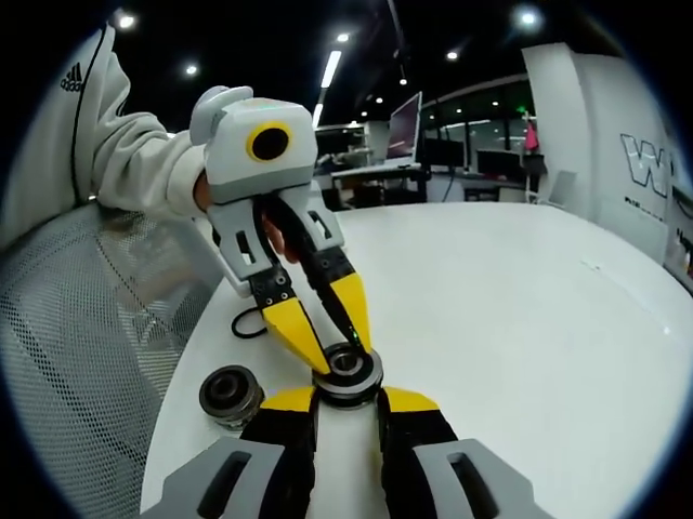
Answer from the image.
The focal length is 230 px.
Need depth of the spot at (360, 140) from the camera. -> approximately 405.8 centimeters
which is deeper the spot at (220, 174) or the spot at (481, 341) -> the spot at (481, 341)
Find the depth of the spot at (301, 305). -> approximately 12.5 centimeters
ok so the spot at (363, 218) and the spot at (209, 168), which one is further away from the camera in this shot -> the spot at (363, 218)
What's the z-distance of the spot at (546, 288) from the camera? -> approximately 19.6 centimeters
